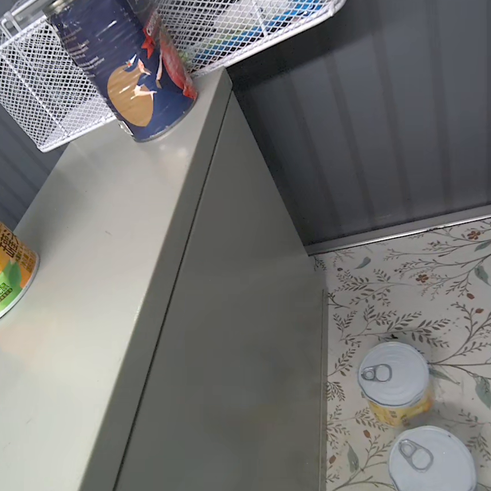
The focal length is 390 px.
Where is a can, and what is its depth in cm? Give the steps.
Position in the image: (103, 17)
Endpoints: (87, 74), (163, 26)
Span in the image = sqrt((163 - 87)**2 + (74 - 26)**2) = 90 px
True span ~ 6.9 cm
Distance = focal length * true span / span in the image = 390 * 6.9 / 90 = 29.9 cm
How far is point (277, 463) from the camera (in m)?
0.344
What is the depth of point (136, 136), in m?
0.345
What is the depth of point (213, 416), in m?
0.258
